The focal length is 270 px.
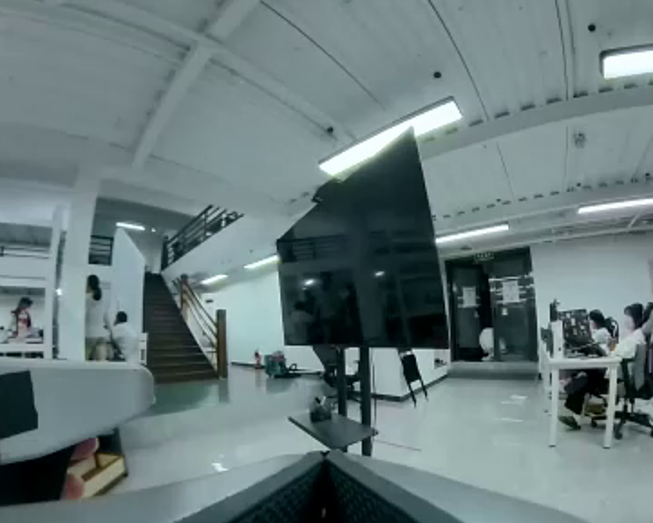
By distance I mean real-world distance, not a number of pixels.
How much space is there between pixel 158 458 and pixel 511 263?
20.773ft

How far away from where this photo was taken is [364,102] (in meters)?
2.17

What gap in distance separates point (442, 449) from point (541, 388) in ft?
10.03

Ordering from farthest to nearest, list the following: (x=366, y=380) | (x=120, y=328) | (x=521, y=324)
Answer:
(x=521, y=324), (x=120, y=328), (x=366, y=380)

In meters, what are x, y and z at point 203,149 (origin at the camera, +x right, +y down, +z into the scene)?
(-1.217, -1.160, 2.620)

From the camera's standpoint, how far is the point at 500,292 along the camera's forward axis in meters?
4.99

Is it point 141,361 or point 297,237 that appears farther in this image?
point 141,361

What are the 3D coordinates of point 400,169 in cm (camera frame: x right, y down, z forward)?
(24.6, -31.5, 91.0)

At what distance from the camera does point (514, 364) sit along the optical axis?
4.52 metres

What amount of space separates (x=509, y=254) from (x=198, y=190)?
18.179 ft

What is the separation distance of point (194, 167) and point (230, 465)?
9.772 feet

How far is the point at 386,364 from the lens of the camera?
12.368ft

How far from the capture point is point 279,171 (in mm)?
3112

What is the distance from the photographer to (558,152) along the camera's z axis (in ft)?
8.24

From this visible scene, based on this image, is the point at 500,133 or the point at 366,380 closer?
the point at 366,380

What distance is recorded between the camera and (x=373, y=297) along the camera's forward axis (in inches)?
39.62

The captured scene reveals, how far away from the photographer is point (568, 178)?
2926mm

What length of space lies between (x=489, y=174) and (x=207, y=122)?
3134 millimetres

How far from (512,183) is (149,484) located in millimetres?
4929

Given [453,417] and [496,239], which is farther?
[496,239]

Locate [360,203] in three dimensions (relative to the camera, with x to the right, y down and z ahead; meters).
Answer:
(0.135, -0.232, 1.095)

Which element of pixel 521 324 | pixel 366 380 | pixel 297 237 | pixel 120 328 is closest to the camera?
pixel 366 380

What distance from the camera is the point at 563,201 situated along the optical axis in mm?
3273
